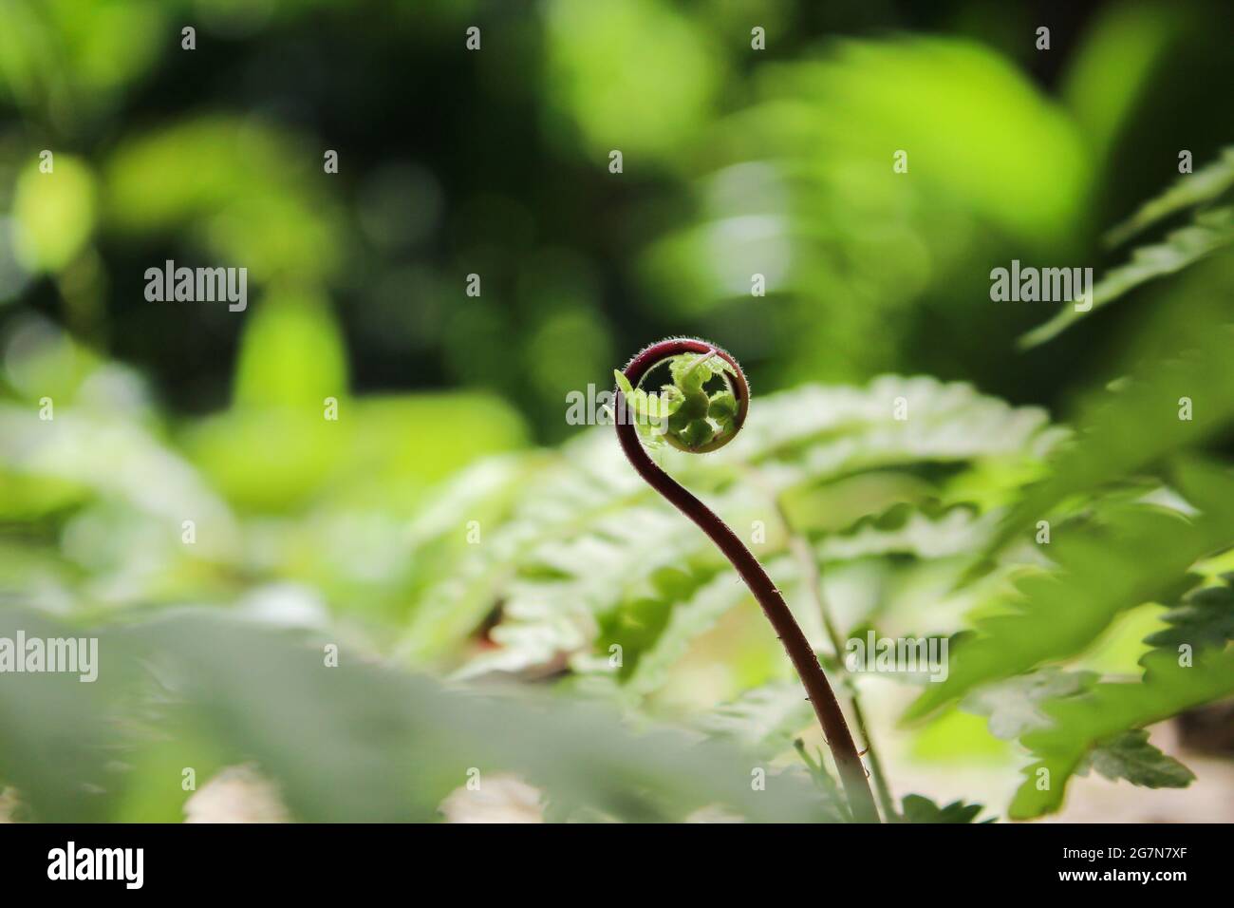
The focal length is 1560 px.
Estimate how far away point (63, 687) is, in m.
0.271
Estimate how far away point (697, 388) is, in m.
0.297
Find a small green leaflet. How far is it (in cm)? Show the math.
Location: (1136, 763)
Opposite edges: (1093, 750), (1195, 777)
Span in the image = sqrt((1195 - 1093)^2 + (777 - 750)^2) = 106 px
Real span: about 2.0 cm
Depth = focal length * real span / span in the image = 1560 * 2.0 / 106 = 29.4 cm
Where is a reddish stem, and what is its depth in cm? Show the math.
Location: (748, 563)
Opposite edges: (641, 352), (874, 820)
Span in the image = sqrt((874 - 641)^2 + (820 - 352)^2) = 523 px
Real span: about 9.6 cm
Depth = focal length * real span / span in the image = 1560 * 9.6 / 523 = 28.6 cm
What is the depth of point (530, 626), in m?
0.374
